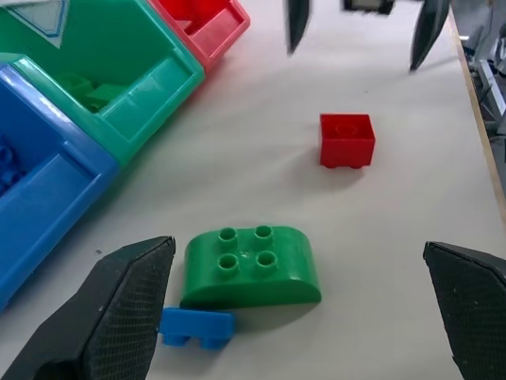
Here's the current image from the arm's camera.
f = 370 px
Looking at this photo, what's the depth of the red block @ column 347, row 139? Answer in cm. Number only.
22.1
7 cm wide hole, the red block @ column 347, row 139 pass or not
yes
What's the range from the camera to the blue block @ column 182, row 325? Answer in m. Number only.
0.144
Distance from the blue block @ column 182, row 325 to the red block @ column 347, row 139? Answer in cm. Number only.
14.3
